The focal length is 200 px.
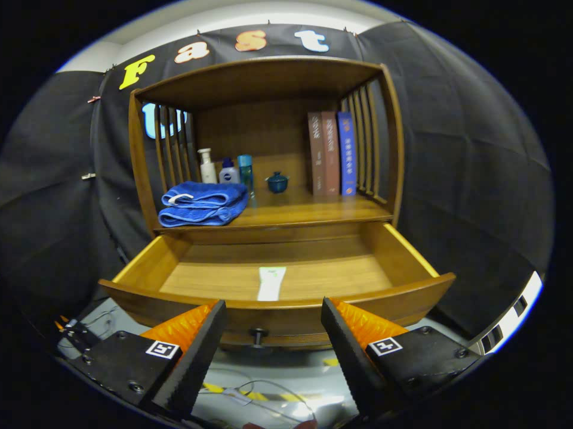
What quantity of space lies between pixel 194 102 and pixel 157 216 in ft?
1.331

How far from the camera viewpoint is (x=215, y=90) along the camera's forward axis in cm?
39.2

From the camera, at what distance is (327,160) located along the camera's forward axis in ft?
1.649

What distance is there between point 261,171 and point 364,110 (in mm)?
412

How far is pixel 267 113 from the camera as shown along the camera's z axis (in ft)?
1.915

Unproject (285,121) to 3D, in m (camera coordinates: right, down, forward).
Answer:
(0.000, -0.363, 0.598)

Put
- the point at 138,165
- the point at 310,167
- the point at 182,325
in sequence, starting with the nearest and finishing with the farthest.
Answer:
the point at 182,325
the point at 138,165
the point at 310,167

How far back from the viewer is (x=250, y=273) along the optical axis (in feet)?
1.281

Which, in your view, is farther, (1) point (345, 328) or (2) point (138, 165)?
(2) point (138, 165)

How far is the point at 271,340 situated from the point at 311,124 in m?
0.536

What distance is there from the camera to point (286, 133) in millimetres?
614

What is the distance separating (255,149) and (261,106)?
18.5cm

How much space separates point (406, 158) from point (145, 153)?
1.411 metres

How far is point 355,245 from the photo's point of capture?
474 mm

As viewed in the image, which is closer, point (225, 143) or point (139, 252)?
point (225, 143)

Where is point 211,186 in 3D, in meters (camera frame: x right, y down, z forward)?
(-0.185, -0.081, 0.459)

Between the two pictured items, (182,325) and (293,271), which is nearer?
(182,325)

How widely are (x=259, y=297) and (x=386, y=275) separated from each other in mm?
256

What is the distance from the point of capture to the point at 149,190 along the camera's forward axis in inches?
13.99

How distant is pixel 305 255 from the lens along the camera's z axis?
1.463 feet

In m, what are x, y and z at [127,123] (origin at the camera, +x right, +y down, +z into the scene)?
(-0.940, -0.655, 0.749)

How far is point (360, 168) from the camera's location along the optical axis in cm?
51.7

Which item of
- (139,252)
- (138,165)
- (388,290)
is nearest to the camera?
(388,290)
